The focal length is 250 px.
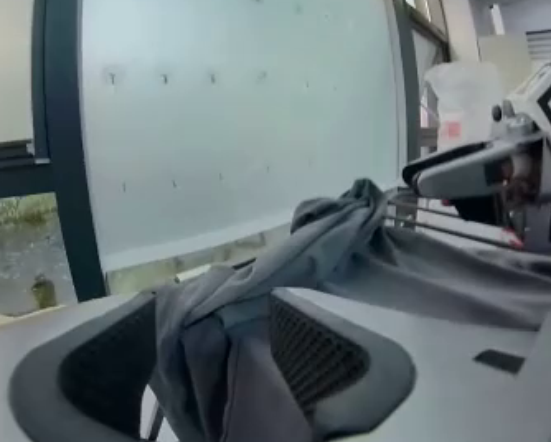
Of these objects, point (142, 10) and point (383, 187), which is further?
point (383, 187)

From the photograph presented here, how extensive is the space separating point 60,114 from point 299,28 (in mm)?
905

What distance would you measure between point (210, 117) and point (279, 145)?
0.291m

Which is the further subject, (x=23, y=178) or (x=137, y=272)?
(x=137, y=272)

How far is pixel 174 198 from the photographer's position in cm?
69.7

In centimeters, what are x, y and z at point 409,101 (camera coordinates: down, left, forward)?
(-66.2, -82.8, 134.2)

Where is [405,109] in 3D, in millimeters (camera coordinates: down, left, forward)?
(-616, -791, 1356)

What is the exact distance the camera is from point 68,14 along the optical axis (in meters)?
0.300

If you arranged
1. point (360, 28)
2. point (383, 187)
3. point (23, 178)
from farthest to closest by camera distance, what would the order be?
point (383, 187) > point (360, 28) > point (23, 178)

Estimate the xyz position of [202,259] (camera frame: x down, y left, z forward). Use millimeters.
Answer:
(135, 240, 816)

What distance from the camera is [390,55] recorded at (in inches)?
49.03

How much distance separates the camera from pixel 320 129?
100.2cm

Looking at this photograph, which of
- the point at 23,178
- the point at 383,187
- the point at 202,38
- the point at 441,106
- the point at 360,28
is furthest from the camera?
the point at 383,187

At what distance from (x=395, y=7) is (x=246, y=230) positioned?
1.560 m

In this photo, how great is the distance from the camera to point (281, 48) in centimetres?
78.7

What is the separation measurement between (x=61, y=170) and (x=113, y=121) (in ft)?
0.668

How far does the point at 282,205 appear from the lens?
3.181 ft

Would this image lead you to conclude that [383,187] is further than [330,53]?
Yes

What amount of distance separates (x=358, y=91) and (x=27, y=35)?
130.1cm

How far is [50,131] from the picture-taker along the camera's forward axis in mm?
367

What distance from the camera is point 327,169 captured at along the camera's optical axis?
3.542ft

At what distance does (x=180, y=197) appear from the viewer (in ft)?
2.326

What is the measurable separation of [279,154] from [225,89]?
310 mm
